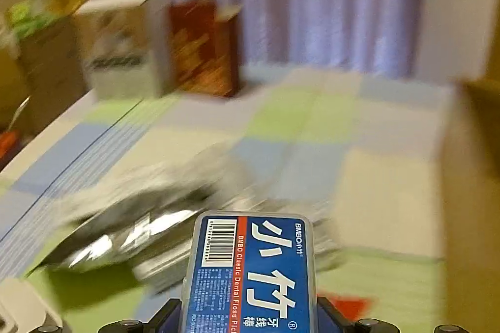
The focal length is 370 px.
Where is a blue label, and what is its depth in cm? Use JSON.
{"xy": [247, 315], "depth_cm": 12.3}
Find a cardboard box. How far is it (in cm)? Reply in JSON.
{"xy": [124, 29], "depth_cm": 51.3}
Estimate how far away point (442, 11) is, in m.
0.859
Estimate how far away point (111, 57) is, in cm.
55.0
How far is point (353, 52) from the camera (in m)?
1.381
